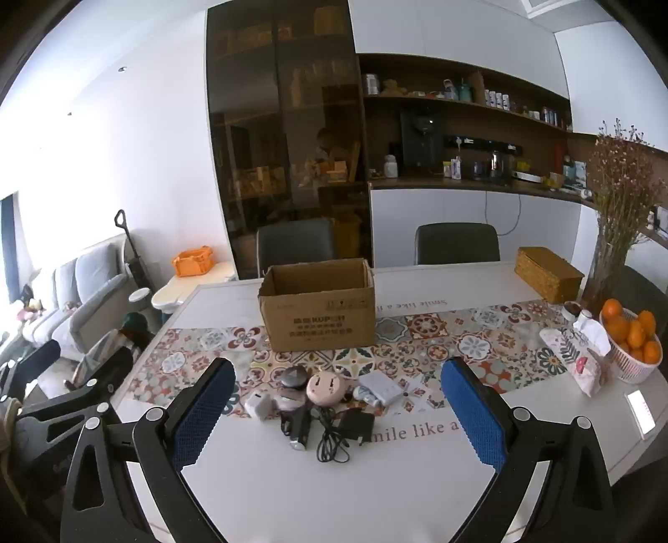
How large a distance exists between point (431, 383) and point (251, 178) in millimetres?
1335

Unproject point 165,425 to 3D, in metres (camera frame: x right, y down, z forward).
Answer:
(-0.057, 0.045, 0.062)

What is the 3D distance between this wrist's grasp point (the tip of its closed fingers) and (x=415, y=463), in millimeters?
307

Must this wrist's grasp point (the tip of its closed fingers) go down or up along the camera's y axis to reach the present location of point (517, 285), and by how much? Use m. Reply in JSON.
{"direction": "up", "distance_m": 0.043}

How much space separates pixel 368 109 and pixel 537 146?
134.3 centimetres

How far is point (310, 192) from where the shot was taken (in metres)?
1.352

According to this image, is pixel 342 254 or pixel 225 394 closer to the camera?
pixel 225 394

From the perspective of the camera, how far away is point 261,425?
388mm

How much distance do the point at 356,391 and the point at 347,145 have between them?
1226 millimetres

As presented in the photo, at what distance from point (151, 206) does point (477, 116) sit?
8.348 ft

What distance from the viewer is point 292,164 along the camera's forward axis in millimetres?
1266

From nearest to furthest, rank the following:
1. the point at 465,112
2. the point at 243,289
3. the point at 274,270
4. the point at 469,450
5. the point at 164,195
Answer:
the point at 469,450 → the point at 274,270 → the point at 243,289 → the point at 465,112 → the point at 164,195

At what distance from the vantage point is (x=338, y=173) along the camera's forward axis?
1.307m

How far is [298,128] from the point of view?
116.2cm

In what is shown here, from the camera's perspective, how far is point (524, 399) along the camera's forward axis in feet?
1.160

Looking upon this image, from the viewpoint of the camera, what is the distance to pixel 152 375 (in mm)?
486

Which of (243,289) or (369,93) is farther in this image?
(369,93)

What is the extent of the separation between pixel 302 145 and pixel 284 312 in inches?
42.48

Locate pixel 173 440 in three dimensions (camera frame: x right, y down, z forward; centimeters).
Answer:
(-5.2, 4.8, 5.8)

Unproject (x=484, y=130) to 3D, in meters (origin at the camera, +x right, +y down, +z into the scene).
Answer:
(1.002, -1.070, 1.307)

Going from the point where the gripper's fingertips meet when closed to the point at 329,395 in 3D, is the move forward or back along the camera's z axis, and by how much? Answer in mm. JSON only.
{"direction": "forward", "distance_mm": 278}

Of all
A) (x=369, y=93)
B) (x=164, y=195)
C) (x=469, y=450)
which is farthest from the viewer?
(x=164, y=195)

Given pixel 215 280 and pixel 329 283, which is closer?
pixel 329 283

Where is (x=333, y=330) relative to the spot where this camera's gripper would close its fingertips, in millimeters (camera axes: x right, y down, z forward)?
(-10, 51, 394)

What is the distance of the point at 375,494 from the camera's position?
0.270 meters

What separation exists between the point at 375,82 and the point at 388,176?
0.597 meters

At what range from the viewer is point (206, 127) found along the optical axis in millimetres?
1389
